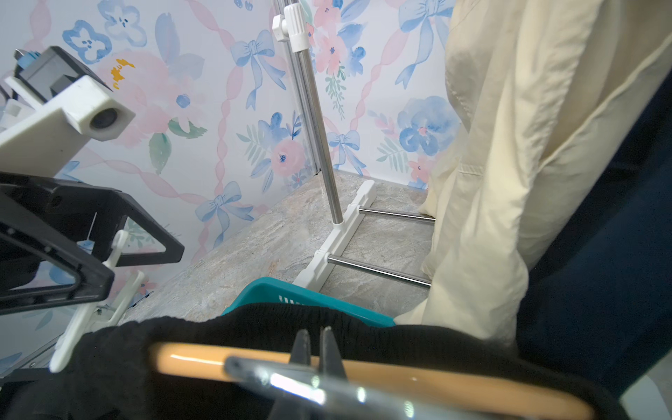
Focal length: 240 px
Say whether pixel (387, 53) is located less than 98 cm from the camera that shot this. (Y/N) Y
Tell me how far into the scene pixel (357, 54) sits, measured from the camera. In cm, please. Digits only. 61.0
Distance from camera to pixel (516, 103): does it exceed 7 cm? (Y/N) Y
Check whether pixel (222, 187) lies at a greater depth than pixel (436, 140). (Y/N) Y
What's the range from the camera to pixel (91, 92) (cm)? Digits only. 15.3
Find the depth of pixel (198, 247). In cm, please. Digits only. 67.8
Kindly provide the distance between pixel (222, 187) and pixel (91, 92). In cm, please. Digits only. 54.9
